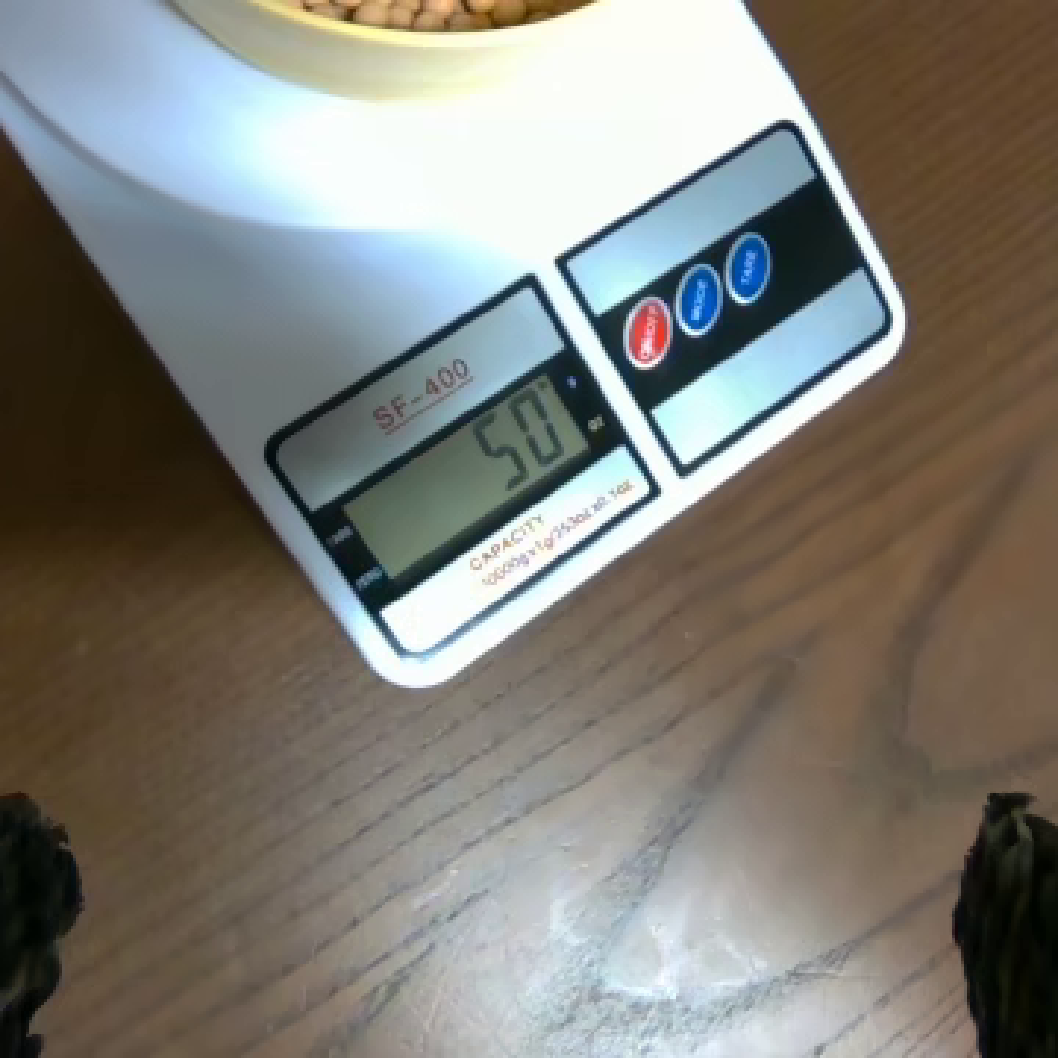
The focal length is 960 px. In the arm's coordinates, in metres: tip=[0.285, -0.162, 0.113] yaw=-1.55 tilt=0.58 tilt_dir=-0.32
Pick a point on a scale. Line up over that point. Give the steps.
Scale: pixel (506, 298)
Where the gripper would land: (405, 729)
Gap right in the picture ~ 0.016 m
Gap up in the picture ~ 0.091 m
Picture right, in the arm's axes = (cos(yaw), sin(yaw)) = (cos(-1.55), sin(-1.55)) = (0.021, -1.000)
Picture up, in the arm's axes = (-sin(yaw), cos(yaw)) = (1.000, 0.021)
Move = gap right * picture right + gap up * picture up = 0.016 * (0.021, -1.000) + 0.091 * (1.000, 0.021) = (0.091, -0.014) m
Goal = tip + move = (0.285, -0.162) + (0.091, -0.014) = (0.376, -0.176) m
Length of the move = sqrt(0.091**2 + (-0.014)**2) = 0.092 m
Lined up already (within 0.02 m)? 0.092 >= 0.02, so no
